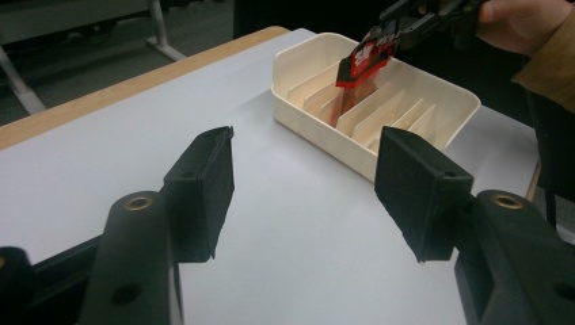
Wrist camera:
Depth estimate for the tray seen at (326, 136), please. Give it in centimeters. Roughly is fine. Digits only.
36
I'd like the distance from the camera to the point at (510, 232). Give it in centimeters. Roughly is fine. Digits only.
6
